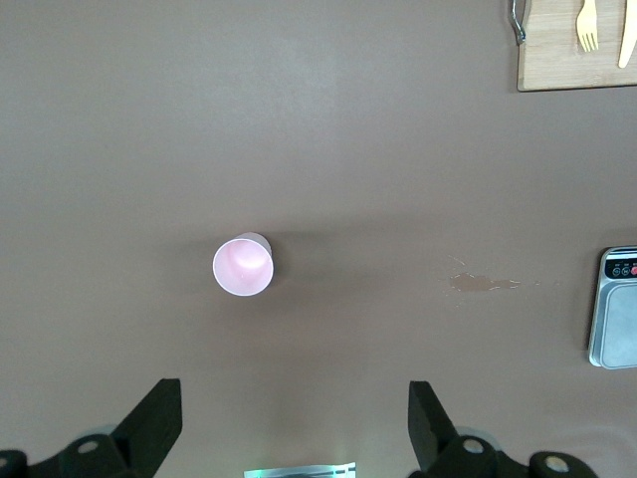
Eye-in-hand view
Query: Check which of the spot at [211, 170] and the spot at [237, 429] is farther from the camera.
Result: the spot at [237, 429]
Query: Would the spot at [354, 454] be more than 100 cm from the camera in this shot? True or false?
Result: false
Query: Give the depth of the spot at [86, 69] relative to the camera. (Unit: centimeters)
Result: 49.4 cm
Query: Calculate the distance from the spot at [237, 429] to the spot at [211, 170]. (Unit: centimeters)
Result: 42.5 cm
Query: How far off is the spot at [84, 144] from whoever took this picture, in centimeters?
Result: 51.7 cm
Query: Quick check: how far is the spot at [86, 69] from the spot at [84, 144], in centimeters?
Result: 9.6 cm
